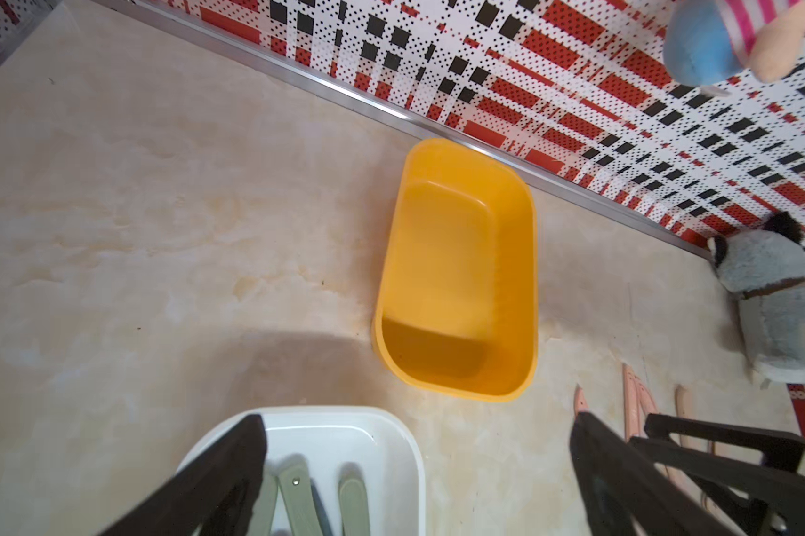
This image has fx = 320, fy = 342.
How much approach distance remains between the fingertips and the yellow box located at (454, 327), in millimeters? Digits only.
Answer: 219
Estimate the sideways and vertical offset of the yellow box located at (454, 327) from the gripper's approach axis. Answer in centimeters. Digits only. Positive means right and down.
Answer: (4.3, 14.5)
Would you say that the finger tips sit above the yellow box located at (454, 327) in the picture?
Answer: no
